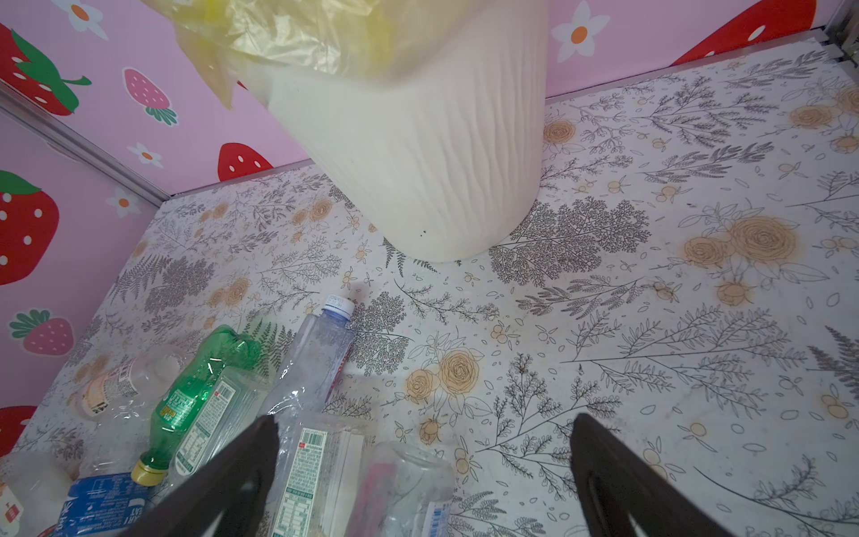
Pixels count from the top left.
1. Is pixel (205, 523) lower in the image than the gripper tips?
yes
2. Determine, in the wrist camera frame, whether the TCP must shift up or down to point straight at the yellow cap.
down
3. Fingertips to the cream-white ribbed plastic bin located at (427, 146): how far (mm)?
approximately 170mm
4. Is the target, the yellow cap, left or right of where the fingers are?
left
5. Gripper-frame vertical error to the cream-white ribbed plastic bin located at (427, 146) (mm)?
up by 60mm
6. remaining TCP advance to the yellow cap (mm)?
approximately 128mm
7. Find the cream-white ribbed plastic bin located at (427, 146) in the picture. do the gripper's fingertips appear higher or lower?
lower
